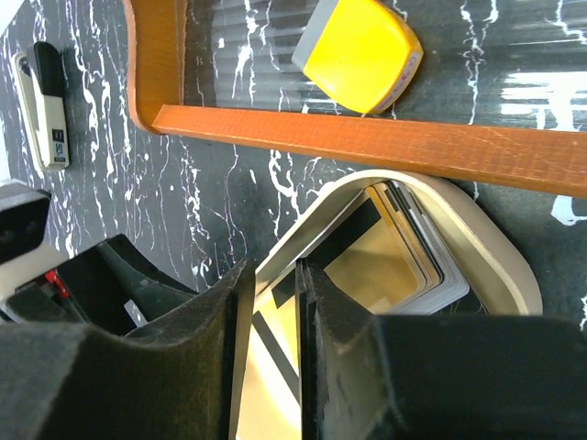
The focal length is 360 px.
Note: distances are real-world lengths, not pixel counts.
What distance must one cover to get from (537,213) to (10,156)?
794 millimetres

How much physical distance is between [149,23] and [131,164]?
14.4cm

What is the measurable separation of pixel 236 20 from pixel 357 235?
16.8cm

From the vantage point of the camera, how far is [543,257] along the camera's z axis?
142 mm

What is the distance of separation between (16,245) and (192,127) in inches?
5.24

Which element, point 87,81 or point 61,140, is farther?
point 61,140

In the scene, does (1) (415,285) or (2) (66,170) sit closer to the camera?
(1) (415,285)

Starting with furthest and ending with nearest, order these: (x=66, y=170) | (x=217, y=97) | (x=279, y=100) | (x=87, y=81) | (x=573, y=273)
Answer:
(x=66, y=170) → (x=87, y=81) → (x=217, y=97) → (x=279, y=100) → (x=573, y=273)

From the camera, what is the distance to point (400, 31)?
14.5 centimetres

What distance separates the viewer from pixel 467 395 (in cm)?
2.8

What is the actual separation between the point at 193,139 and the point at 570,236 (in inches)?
9.71

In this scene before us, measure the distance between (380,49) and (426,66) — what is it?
2.6 centimetres

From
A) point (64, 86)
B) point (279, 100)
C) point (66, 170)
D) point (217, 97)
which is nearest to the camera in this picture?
point (279, 100)

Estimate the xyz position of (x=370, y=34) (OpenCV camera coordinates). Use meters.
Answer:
(0.032, -0.080, 0.151)

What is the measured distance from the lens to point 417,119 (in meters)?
0.167

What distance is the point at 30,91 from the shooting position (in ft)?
1.453

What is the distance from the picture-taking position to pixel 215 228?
27.7 centimetres

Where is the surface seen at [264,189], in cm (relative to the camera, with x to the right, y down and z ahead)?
(-1.9, -2.3, 23.8)

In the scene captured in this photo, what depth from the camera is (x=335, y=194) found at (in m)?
0.159

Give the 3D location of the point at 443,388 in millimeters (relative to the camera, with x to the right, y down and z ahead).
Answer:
(12, 13, 29)

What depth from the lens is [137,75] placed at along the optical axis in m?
0.250

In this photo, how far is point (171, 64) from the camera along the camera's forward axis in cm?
26.7

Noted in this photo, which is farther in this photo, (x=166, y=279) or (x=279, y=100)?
(x=166, y=279)
